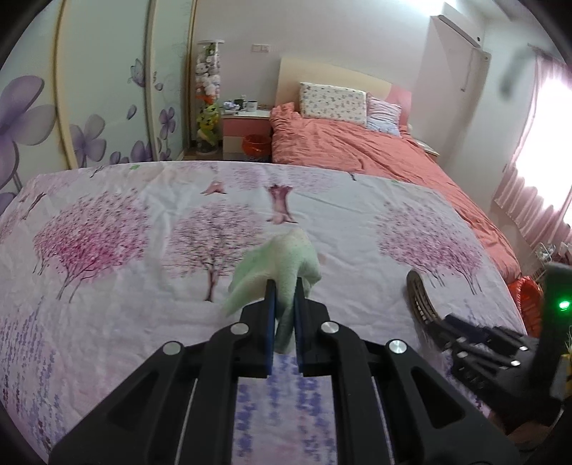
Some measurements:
(1) Which lies at the greater depth: the crumpled pale green cloth wad @ (x=282, y=260) or the point @ (x=255, y=145)?
Solution: The point @ (x=255, y=145) is the farther one.
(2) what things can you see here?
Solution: bed, pillows, crumpled cloth, dark elongated object, nightstand, curtain, gripper
(3) what depth is the point at (x=206, y=213) at
Solution: About 0.28 m.
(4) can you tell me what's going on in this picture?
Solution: a black gripper is reaching toward a crumpled pale cloth on a floral-patterned sheet in a bedroom, with a dark elongated object off to the right.
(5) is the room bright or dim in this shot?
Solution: it's fairly bright, with strong light coming in from the window side on the right.
